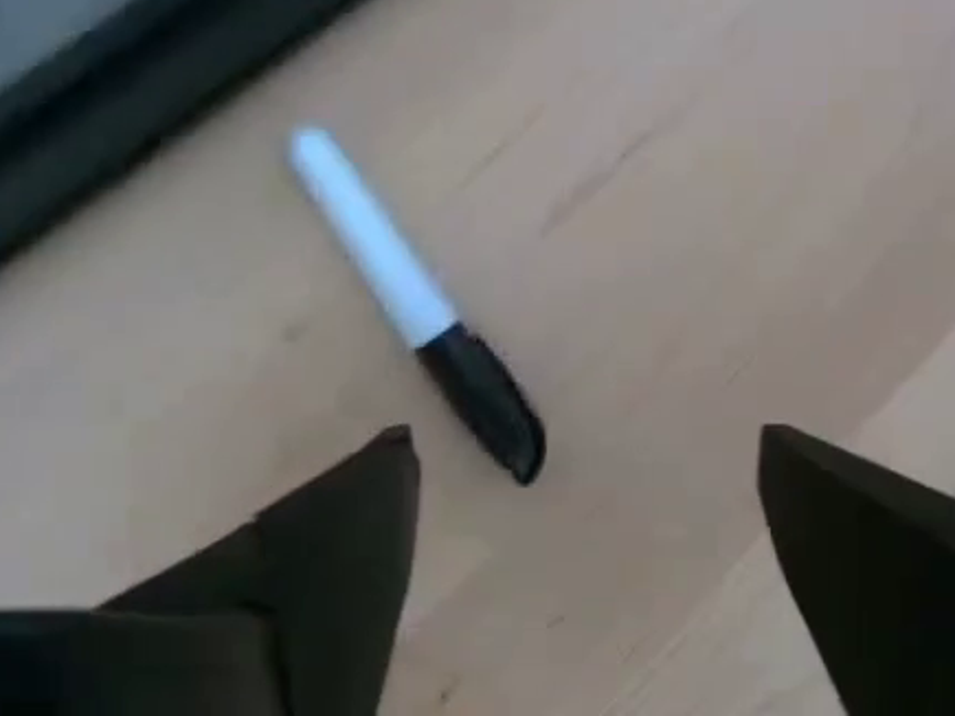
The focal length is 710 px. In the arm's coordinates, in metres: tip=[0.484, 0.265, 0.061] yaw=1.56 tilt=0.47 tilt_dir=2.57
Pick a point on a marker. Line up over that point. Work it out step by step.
Marker: at (470, 374)
Going straight down, the gripper lands at: (512, 426)
Error right in the picture ≈ -0.009 m
Error up in the picture ≈ 0.011 m
Picture right, in the arm's axes = (cos(yaw), sin(yaw)) = (cos(1.56), sin(1.56)) = (0.011, 1.000)
Picture up, in the arm's axes = (-sin(yaw), cos(yaw)) = (-1.000, 0.011)
Move = error right · picture right + error up · picture up = -0.009 · (0.011, 1.000) + 0.011 · (-1.000, 0.011) = (-0.011, -0.009) m
Target = tip + move = (0.484, 0.265) + (-0.011, -0.009) = (0.473, 0.256) m
Distance to move = √((-0.011)² + (-0.009)²) = 0.014 m
Lined up to begin with (within 0.02 m)? 0.014 < 0.02, so yes
